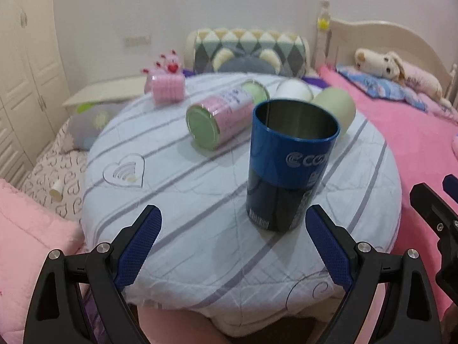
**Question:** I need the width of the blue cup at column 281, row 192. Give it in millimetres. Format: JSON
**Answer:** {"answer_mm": 56}

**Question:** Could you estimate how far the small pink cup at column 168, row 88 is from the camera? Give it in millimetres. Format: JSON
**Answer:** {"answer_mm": 359}

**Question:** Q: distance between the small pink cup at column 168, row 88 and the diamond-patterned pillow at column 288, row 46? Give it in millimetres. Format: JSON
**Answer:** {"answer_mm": 916}

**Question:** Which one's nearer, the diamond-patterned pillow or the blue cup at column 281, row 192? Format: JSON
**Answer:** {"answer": "blue cup"}

